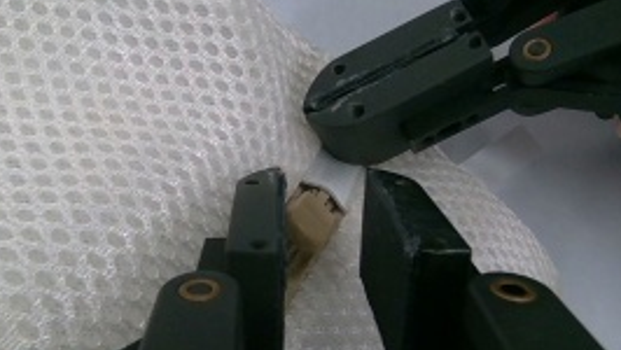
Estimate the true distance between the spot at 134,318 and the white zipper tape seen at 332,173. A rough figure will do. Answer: 6 cm.
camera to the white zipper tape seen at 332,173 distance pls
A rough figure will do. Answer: 12 cm.
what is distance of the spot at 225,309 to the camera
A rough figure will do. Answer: 6 cm.
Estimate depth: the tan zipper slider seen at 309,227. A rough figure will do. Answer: 11 cm.
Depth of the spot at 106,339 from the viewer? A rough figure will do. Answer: 9 cm.
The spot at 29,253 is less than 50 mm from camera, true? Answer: No.
